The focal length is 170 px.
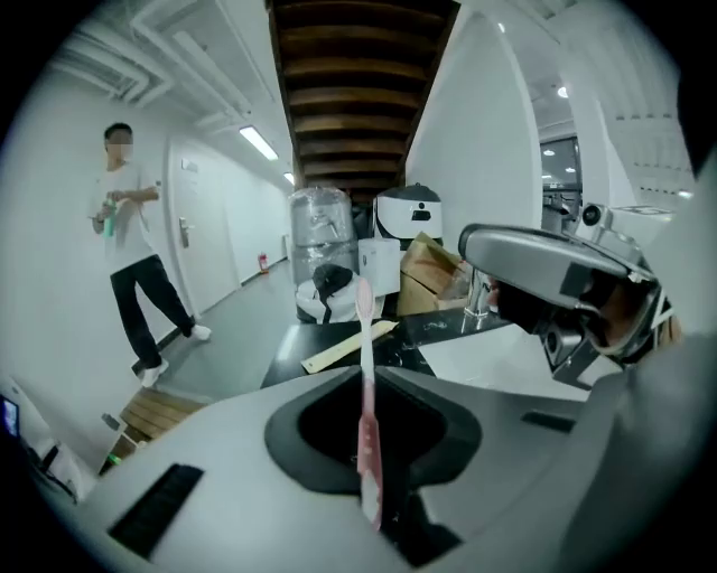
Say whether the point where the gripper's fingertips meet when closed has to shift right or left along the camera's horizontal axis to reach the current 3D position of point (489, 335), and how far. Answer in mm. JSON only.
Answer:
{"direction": "right", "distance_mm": 259}

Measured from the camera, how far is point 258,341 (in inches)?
45.73

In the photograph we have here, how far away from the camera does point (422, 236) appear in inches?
39.36

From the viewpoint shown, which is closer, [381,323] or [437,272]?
[381,323]

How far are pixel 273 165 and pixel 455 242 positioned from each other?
3837 mm

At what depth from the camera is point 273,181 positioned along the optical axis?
131.43 inches

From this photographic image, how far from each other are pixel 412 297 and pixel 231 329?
5.027 feet

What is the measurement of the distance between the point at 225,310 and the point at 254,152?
2.901 metres

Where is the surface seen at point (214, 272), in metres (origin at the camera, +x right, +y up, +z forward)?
(-1.832, 0.171, 1.735)

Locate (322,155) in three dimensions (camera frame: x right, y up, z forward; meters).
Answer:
(-0.401, 1.338, 1.459)

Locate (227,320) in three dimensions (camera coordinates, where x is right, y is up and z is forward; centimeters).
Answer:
(-132.6, -34.4, 142.3)

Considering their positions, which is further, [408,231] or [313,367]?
[408,231]

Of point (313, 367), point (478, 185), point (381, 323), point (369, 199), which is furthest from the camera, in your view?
point (369, 199)

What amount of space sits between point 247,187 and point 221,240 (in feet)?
3.871

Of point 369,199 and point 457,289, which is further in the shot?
point 369,199

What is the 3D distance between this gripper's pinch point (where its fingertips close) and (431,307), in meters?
0.643

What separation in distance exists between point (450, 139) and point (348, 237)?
1.146m

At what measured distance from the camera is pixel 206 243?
158.4cm

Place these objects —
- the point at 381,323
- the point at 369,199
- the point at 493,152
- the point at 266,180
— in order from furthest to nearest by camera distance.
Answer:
1. the point at 266,180
2. the point at 369,199
3. the point at 493,152
4. the point at 381,323

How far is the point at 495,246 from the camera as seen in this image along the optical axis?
7.5 cm

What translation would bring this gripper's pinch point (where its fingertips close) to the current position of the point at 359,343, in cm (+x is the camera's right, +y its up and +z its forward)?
(-1.2, -4.6, 17.8)

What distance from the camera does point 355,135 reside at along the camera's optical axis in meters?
1.337

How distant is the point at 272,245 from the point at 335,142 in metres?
2.787

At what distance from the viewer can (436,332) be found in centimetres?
32.5

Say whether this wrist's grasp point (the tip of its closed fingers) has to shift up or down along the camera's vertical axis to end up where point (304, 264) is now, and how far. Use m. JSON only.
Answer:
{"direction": "up", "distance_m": 0.208}

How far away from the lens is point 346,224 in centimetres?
120.6

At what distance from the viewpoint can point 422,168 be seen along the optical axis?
4.946 ft
